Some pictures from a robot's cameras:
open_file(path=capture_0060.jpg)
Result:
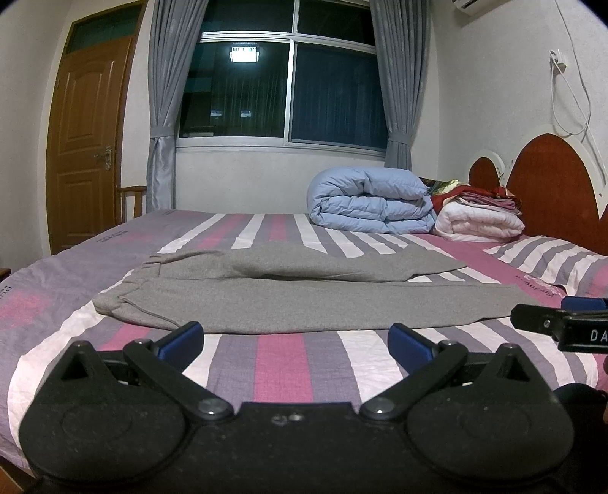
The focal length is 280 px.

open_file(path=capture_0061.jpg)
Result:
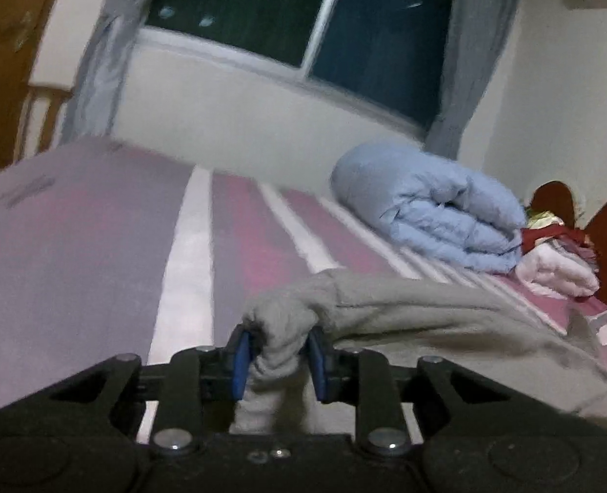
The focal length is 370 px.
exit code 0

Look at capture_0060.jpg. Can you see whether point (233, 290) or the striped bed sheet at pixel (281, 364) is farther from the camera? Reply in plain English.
Of point (233, 290) and the striped bed sheet at pixel (281, 364), the one farther from the camera is point (233, 290).
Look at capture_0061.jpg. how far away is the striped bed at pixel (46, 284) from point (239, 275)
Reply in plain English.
The segment joining point (239, 275) and the striped bed at pixel (46, 284) has a length of 0.224 meters.
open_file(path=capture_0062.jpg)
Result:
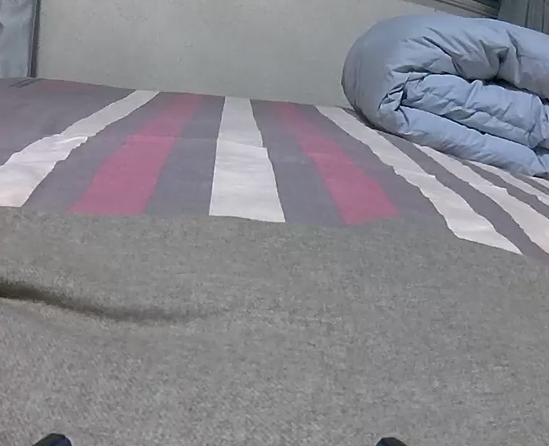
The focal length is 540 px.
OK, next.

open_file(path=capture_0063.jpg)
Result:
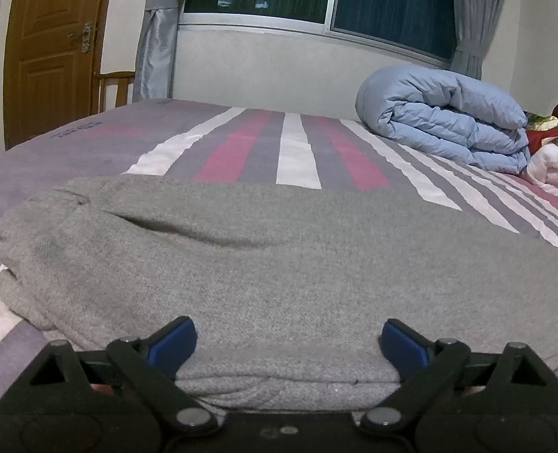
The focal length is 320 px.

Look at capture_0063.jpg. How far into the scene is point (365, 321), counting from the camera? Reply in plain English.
Measured from the camera, point (365, 321) is 0.156 meters away.
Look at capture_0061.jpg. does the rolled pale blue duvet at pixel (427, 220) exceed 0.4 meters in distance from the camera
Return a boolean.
True
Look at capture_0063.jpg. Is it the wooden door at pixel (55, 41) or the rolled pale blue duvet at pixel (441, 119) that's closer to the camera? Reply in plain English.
Measured from the camera, the closer of the wooden door at pixel (55, 41) and the rolled pale blue duvet at pixel (441, 119) is the rolled pale blue duvet.
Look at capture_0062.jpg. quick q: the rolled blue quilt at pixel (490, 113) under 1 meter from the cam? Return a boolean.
True
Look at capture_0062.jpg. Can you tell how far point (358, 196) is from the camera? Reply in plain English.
The depth of point (358, 196) is 0.463 meters.
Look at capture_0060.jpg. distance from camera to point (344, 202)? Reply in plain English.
Point (344, 202) has a depth from the camera of 1.083 meters.
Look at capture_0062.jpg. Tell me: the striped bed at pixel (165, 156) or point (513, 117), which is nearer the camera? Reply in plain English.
Out of the striped bed at pixel (165, 156) and point (513, 117), closest to the camera is the striped bed at pixel (165, 156).
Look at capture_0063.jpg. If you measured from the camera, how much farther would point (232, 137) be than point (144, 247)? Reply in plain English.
Along the optical axis, point (232, 137) is offset behind point (144, 247) by 0.418 meters.
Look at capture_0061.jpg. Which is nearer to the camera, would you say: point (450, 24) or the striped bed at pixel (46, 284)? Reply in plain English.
Of point (450, 24) and the striped bed at pixel (46, 284), the shallower in depth is the striped bed at pixel (46, 284).
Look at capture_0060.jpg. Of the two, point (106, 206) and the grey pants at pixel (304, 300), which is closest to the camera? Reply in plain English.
Between point (106, 206) and the grey pants at pixel (304, 300), the one more in the foreground is the grey pants at pixel (304, 300).
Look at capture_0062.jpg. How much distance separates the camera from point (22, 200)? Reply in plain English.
Point (22, 200) sits 0.364 meters from the camera.
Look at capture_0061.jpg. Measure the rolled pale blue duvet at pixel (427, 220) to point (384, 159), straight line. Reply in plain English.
A straight line from the rolled pale blue duvet at pixel (427, 220) to point (384, 159) would be 0.211 meters long.
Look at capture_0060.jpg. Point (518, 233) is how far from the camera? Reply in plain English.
Judging by eye, point (518, 233) is 1.075 meters from the camera.
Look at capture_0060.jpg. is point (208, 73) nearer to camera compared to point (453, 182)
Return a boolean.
False
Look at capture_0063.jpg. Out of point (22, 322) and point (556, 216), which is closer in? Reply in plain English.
Weighing point (22, 322) against point (556, 216) for camera distance, the nearer is point (22, 322).
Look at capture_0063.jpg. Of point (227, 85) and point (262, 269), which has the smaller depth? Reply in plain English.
Depth-wise, of point (227, 85) and point (262, 269), the nearer is point (262, 269).
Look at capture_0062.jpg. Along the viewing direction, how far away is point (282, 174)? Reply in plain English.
The camera sees point (282, 174) at a depth of 0.495 meters.
